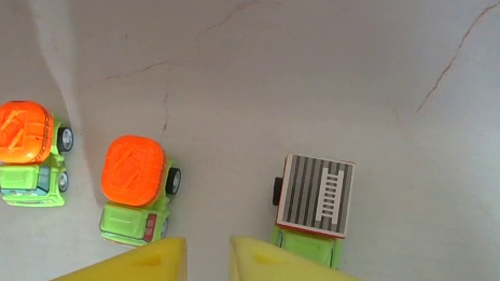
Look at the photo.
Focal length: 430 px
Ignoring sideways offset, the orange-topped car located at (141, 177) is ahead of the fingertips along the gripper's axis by 77 mm.
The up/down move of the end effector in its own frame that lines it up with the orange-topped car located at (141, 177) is 34 mm down.
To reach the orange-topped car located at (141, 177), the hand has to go left.
